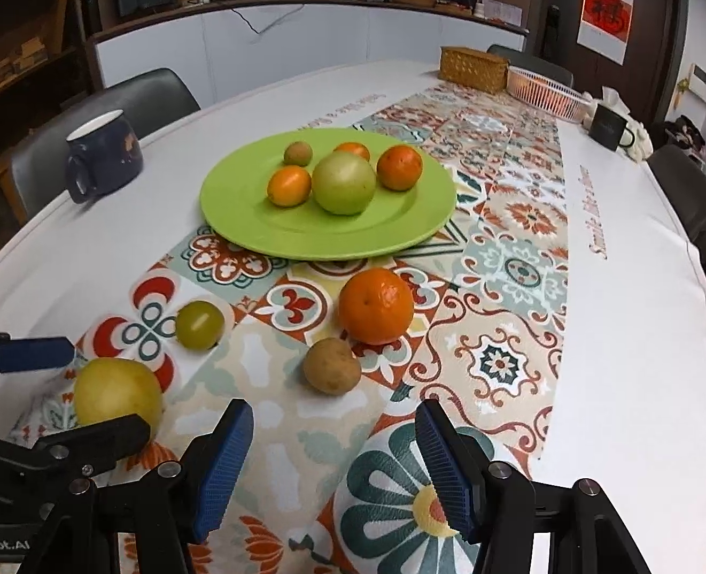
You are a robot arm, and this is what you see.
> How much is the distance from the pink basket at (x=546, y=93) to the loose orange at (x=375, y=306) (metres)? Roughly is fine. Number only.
0.83
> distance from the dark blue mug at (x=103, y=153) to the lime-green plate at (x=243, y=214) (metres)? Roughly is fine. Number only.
0.21
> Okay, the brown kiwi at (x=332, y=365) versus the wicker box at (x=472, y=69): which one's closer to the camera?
brown kiwi
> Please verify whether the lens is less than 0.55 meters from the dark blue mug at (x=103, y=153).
Yes
